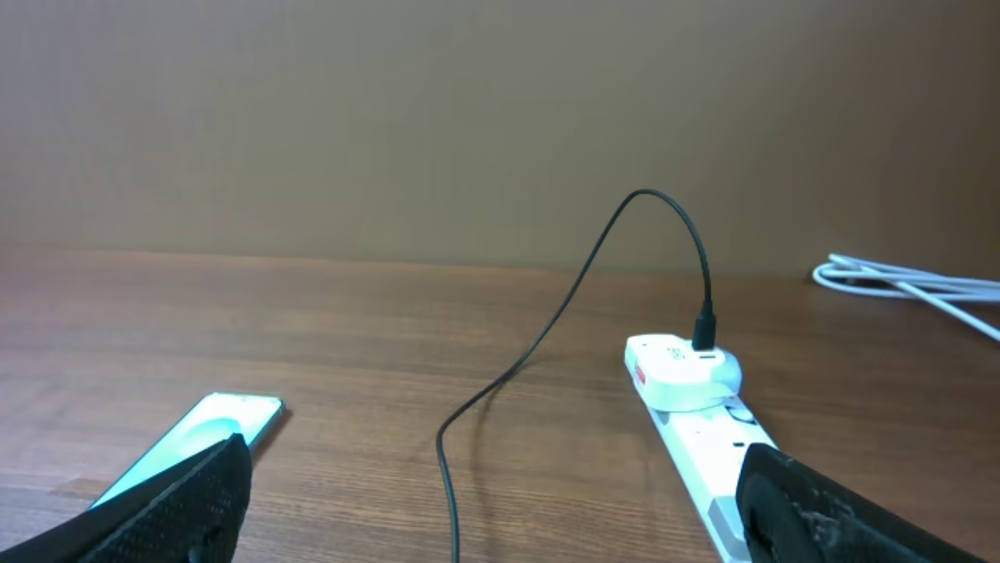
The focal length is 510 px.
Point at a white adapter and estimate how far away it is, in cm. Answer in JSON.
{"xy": [685, 377], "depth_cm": 34.6}
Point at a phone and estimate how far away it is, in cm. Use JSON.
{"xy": [227, 413], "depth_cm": 37.6}
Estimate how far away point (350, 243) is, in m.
0.663
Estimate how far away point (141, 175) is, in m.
0.653
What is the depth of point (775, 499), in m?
0.083
